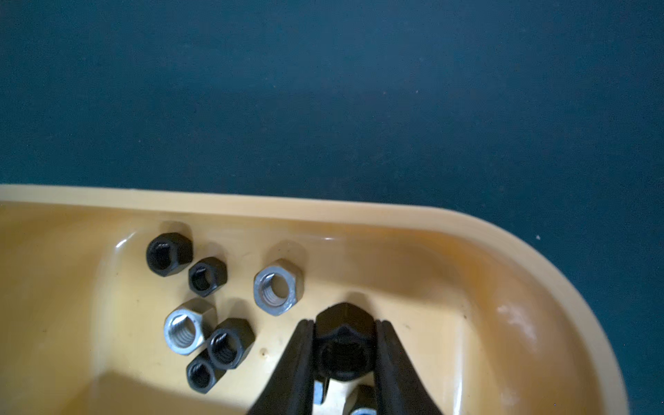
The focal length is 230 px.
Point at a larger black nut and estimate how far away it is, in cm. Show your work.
Location: (231, 339)
Edges: (213, 331), (247, 354)
Apparent size = √((247 - 213)² + (354 - 331)²) = 41 px
Actual size ≈ 2.1 cm
Distance = focal length × actual size / apparent size = 230 × 2.1 / 41 = 11.8 cm
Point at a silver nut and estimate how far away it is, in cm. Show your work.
Location: (190, 323)
Edges: (176, 308), (203, 343)
Apparent size = √((203 - 176)² + (343 - 308)²) = 44 px
Actual size ≈ 2.3 cm
Distance = focal length × actual size / apparent size = 230 × 2.3 / 44 = 12.0 cm
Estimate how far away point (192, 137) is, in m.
0.152
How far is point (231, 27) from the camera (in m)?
0.152
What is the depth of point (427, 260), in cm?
12.3
